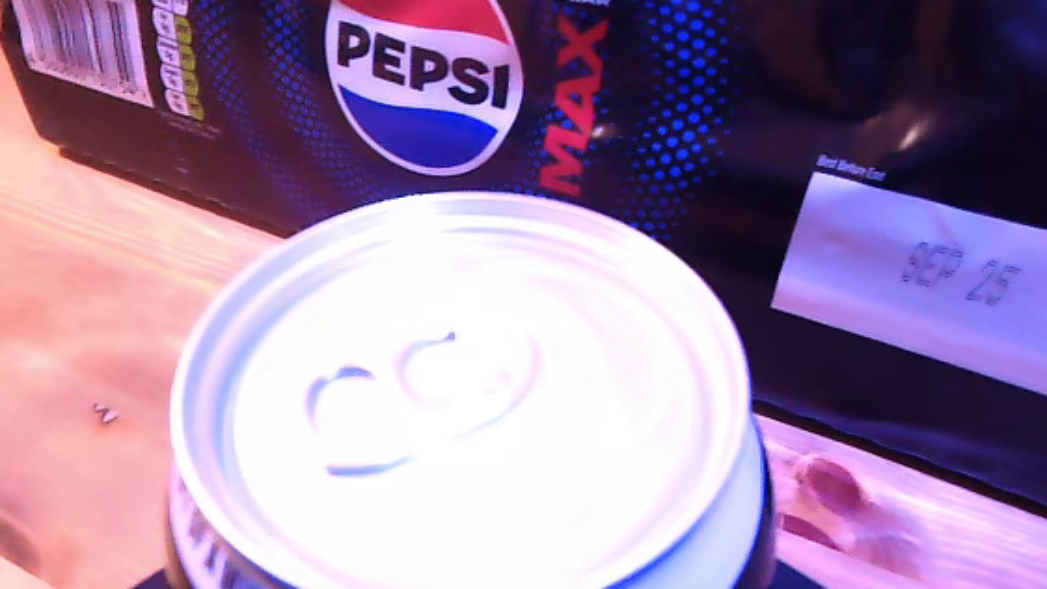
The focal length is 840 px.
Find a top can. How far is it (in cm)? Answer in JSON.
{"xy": [461, 405], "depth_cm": 8.0}
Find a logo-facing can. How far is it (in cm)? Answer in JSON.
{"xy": [474, 543], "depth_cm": 6.9}
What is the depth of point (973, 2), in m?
0.151
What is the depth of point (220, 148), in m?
0.270
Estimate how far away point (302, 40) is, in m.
0.230
